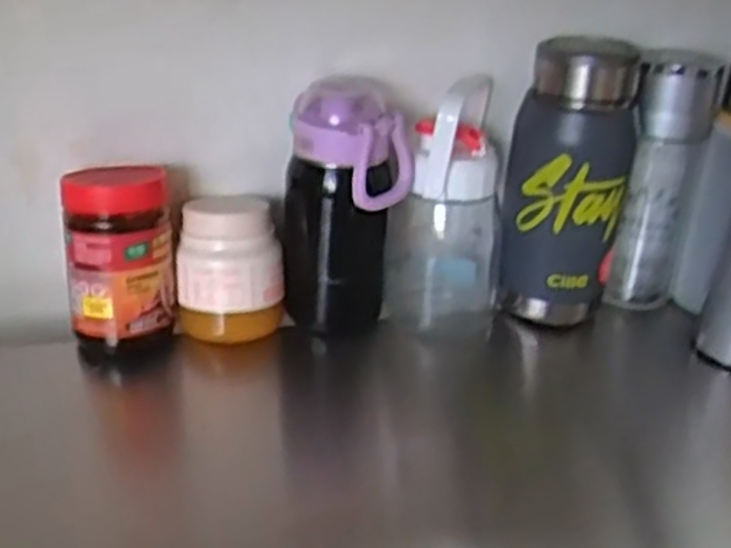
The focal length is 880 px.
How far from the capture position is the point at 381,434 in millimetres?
745

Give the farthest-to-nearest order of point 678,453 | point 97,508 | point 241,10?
point 678,453, point 97,508, point 241,10

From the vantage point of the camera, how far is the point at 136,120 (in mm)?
626

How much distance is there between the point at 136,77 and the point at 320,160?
5.67 inches

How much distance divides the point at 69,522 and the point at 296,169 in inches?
13.06

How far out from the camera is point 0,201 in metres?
0.626

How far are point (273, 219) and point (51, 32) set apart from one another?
20.0 centimetres

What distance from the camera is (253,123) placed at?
25.17 inches

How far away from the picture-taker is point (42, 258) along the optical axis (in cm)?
64.5

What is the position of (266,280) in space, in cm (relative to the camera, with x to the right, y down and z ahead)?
(-7.2, 0.5, 63.1)

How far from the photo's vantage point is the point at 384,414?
2.433ft

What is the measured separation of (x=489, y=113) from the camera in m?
0.688

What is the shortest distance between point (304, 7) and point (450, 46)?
11.8cm

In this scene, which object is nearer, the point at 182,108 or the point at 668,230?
the point at 182,108

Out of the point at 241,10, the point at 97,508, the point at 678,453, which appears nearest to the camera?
the point at 241,10

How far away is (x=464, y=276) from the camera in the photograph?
731 mm

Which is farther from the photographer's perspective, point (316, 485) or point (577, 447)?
point (577, 447)

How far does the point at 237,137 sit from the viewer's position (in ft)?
2.102

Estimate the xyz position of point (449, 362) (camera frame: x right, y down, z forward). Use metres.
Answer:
(0.070, 0.074, 0.735)

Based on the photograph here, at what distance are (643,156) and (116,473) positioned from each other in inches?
19.01

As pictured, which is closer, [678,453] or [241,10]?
[241,10]

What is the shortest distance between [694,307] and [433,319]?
219mm

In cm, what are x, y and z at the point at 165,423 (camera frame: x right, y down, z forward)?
(-15.8, 11.7, 68.6)
